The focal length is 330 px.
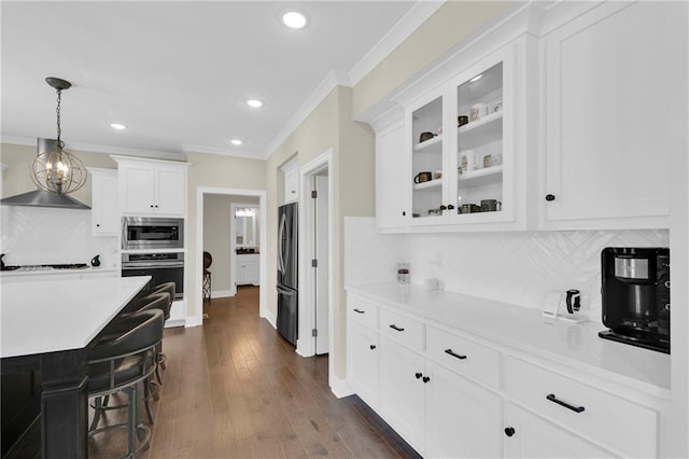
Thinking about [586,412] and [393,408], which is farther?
[393,408]

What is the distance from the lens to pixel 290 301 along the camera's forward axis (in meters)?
4.07

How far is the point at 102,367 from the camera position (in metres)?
1.86

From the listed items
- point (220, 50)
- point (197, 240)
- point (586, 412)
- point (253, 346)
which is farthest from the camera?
point (197, 240)

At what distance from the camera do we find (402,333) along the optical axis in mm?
2059

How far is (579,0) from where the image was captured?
1.40 m

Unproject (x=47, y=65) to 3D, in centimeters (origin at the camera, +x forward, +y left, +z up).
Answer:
(269, 245, 135)

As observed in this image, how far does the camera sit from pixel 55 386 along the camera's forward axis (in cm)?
138

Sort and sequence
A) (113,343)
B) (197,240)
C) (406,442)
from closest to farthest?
1. (113,343)
2. (406,442)
3. (197,240)

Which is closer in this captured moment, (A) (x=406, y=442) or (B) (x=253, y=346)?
(A) (x=406, y=442)

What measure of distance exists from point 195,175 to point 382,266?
3617mm

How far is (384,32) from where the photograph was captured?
2.27 m

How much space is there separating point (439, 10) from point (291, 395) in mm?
3020

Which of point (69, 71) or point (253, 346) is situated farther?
point (253, 346)

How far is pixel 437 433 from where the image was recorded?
1.76 metres

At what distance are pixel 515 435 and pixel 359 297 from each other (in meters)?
1.43

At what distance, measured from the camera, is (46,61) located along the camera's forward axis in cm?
264

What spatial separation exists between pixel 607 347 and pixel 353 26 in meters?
2.26

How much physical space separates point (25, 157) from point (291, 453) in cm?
555

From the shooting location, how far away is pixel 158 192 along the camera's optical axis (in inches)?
191

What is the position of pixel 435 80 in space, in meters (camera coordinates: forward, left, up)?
(2.07, -0.58, 0.95)

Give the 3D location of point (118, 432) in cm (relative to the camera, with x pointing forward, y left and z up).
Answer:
(227, 157, -142)

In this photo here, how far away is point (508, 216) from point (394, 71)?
1.35 meters
